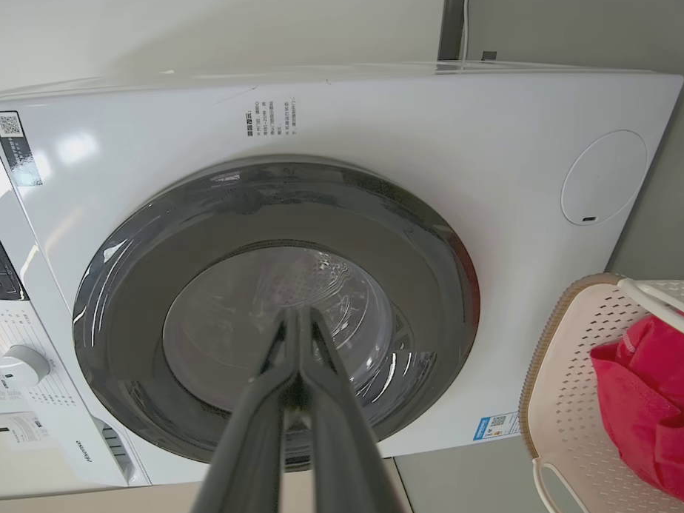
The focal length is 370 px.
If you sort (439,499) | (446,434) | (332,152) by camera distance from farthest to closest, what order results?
(439,499)
(446,434)
(332,152)

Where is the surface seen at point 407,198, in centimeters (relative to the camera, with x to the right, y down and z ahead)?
(6.4, -5.8, 38.1)

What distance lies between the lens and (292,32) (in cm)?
85.8

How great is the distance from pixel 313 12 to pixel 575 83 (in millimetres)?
647

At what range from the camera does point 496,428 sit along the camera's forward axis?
0.680 meters

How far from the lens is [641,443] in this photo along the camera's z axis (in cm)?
42.1

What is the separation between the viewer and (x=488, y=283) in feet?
1.687

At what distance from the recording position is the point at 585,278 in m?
0.422

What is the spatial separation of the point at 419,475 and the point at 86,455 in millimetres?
1231

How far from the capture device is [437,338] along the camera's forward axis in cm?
48.5

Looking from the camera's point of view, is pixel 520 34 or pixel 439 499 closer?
pixel 520 34

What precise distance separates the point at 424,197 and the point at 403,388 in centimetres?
27.5

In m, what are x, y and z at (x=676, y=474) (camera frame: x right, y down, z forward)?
(0.347, 0.225, 0.383)

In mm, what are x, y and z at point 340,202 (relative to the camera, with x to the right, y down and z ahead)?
(-3, -53, 366)

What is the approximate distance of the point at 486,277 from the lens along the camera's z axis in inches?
20.02

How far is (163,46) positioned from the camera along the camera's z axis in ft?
2.637

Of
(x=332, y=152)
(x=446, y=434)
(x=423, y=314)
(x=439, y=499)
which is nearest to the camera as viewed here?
(x=332, y=152)

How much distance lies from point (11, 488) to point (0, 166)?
5.777 feet

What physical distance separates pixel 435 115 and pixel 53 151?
1.262 ft

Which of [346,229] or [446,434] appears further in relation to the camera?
[446,434]

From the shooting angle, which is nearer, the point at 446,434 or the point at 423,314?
the point at 423,314

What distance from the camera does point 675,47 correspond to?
46.5 centimetres

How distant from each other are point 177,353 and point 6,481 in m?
1.616
